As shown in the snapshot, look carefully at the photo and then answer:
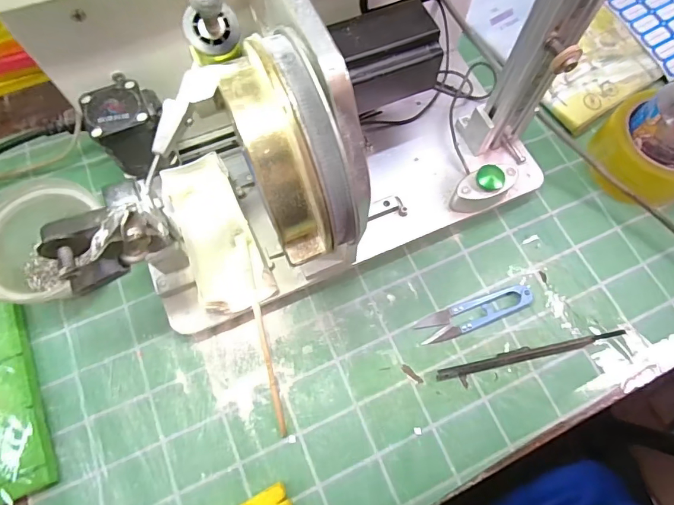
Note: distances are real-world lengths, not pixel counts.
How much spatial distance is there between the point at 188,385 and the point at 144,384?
0.117ft

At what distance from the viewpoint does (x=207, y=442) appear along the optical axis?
322 mm

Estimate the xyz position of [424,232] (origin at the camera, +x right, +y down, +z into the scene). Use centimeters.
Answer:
(7.9, -1.8, 36.8)

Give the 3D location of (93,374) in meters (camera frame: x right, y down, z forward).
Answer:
(-0.193, 0.098, 0.341)

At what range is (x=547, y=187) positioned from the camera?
15.72 inches

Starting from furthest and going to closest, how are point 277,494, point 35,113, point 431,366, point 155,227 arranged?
point 35,113 → point 431,366 → point 277,494 → point 155,227

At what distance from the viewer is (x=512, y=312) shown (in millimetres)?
351

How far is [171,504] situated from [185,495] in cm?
1.1

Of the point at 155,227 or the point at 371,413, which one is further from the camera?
the point at 371,413

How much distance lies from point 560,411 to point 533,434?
0.03m

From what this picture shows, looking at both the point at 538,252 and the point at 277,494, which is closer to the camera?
the point at 277,494

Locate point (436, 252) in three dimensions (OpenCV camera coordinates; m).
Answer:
(0.091, 0.000, 0.375)

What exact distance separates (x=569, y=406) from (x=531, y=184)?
0.19m

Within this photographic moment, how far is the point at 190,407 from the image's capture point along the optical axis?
33.2cm

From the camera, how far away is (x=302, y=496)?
0.31m

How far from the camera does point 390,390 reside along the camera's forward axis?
1.088ft

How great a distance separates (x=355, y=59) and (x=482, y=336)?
9.52 inches

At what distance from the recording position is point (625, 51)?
439mm

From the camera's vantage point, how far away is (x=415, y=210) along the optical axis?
367 millimetres

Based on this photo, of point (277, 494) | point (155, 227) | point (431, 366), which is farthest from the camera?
point (431, 366)

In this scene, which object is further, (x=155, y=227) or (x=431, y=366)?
(x=431, y=366)

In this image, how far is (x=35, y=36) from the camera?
0.27m

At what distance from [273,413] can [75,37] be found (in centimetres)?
29.8
